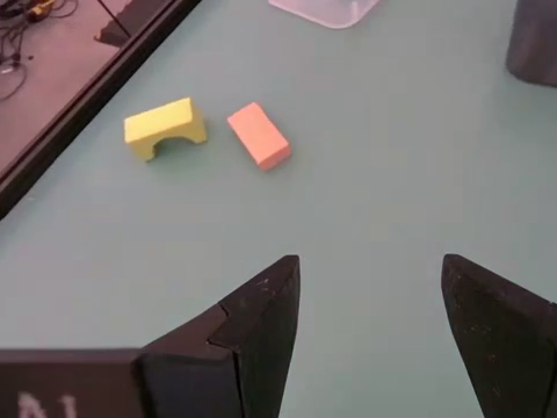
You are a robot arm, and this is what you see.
Measured across, the pink bar comes to 3 centimetres.
The pink bar at pixel column 258, row 135 and the yellow arch at pixel column 165, row 125 sit about 8 centimetres from each other.
The distance from the camera to the yellow arch is 31 centimetres.
The pink bar has a depth from the camera of 31 centimetres.
